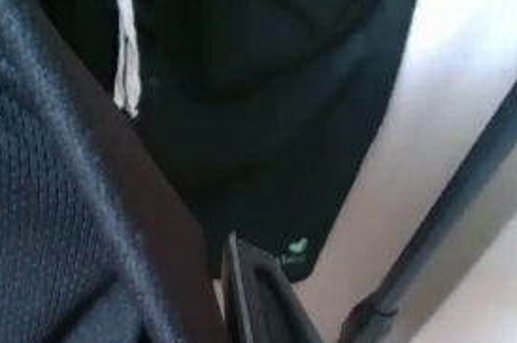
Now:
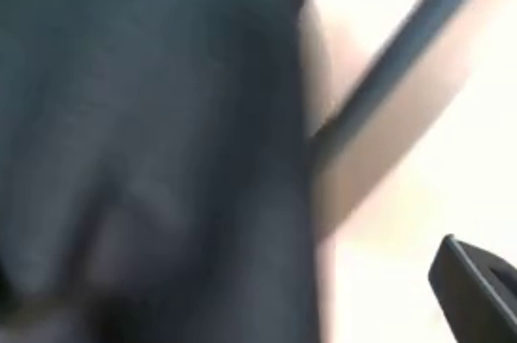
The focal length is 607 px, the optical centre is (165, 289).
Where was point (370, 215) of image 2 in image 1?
[497, 270]
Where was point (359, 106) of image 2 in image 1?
[472, 186]
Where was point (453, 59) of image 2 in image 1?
out of view
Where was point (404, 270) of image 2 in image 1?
out of view
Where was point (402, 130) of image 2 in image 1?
out of view
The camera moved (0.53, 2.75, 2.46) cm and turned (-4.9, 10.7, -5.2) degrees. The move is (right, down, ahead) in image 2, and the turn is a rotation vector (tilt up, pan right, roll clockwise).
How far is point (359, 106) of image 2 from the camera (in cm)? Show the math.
Same point in image 1: (472, 186)
Lens distortion: small
Corrected for the turn = (472, 186) rotated by (4.9, -10.7, 5.2) degrees = (354, 163)
Parallax in y = 163 − 106 = 57 px
Pixels from centre = 163 − 289 = -126 px
Depth = (focal length × move down − pixels from centre × move ahead) ÷ parallax = (607 × 2.75 − (-126) × 2.46) ÷ 57 = (1669.25 − (-309.96)) ÷ 57 = 1979.21 ÷ 57 = 34.7 cm
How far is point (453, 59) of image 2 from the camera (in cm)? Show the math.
Same point in image 1: out of view, so can't triangulate
Depth by eye ≈ 47.1 cm
